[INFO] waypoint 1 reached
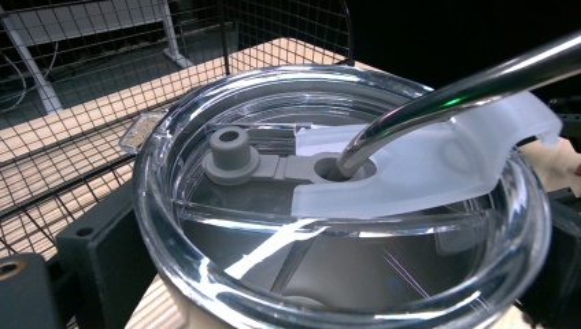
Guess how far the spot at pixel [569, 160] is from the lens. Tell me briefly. Maybe 0.338m.
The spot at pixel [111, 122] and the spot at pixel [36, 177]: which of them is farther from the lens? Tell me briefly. Farther: the spot at pixel [111, 122]
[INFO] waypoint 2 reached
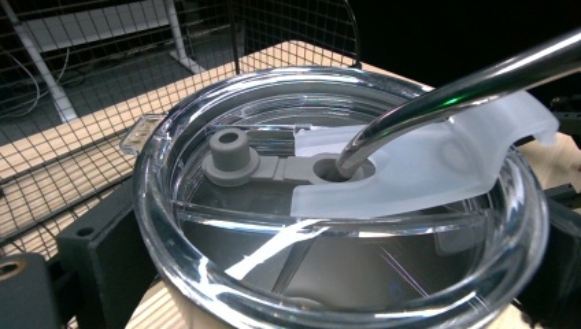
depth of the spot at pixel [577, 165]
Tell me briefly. Looks like 0.334m.
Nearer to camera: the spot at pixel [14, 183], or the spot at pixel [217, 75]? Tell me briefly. The spot at pixel [14, 183] is in front.
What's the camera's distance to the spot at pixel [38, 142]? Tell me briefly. Roughly 0.360m.
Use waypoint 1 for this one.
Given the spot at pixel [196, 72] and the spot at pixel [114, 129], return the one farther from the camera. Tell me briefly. My answer is the spot at pixel [196, 72].
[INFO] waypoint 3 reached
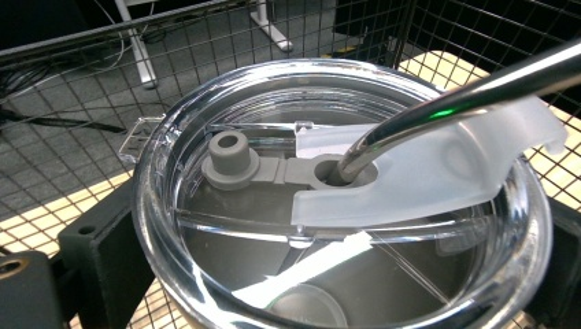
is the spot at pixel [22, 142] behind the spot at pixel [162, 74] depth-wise nope
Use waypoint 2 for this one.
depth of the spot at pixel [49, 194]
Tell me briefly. Looks like 0.306m.
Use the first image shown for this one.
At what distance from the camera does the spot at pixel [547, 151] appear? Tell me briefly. The depth is 0.347m.
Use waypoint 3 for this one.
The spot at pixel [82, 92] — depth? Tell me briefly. 1.471m from the camera.
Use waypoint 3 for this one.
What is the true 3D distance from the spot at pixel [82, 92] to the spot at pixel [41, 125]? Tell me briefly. It's about 0.264m.
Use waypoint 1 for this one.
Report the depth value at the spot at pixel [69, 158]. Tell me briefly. Somewhere near 0.322m.
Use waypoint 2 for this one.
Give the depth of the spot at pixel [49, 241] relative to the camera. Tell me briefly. The spot at pixel [49, 241] sits about 0.264m away.
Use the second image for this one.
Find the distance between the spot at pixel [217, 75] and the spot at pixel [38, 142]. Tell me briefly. I'd say 0.269m.
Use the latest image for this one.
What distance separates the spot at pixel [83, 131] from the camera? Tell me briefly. About 1.366m from the camera.
